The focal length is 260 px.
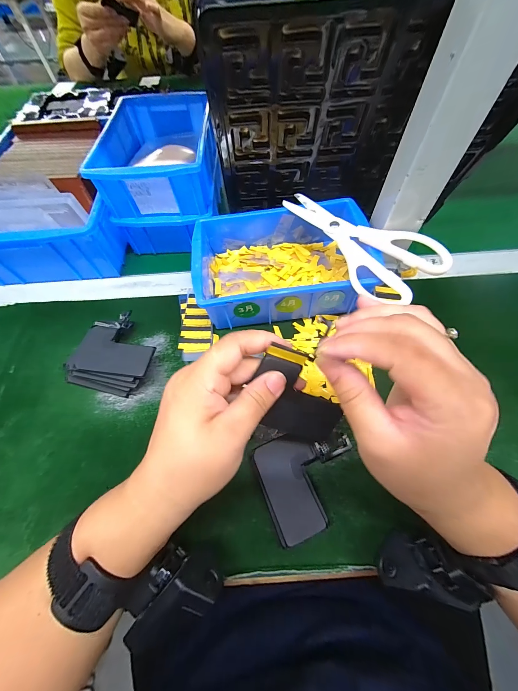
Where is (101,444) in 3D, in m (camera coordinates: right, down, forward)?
(-0.157, 0.098, 0.262)

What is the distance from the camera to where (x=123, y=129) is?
36.7cm

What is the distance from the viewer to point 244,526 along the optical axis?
0.735 feet

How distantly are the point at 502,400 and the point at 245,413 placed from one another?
0.284m

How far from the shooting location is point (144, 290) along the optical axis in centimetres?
35.4

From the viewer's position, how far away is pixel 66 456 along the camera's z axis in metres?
0.256

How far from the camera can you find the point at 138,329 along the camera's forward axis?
0.325 m

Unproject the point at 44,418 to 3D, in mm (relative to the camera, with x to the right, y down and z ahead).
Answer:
(-226, 77, 277)

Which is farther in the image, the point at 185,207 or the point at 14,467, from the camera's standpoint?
the point at 185,207

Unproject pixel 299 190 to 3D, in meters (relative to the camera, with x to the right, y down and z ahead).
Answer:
(0.051, -0.193, 0.329)

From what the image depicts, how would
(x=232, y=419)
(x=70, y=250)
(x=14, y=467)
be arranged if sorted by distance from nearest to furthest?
(x=232, y=419) → (x=14, y=467) → (x=70, y=250)

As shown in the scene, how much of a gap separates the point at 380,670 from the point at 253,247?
41.1 centimetres

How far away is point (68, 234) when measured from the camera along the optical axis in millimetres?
298

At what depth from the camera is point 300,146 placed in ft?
0.911

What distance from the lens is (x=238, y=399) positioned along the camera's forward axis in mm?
163

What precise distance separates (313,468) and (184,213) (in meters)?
0.325

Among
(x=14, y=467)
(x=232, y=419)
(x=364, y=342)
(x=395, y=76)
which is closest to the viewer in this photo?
(x=364, y=342)

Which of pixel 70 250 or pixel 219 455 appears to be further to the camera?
pixel 70 250

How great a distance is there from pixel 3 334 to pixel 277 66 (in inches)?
16.07

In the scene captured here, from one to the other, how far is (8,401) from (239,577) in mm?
297

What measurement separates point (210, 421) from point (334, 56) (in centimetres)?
29.0

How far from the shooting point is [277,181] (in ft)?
1.090

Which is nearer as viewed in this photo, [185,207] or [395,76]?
[395,76]
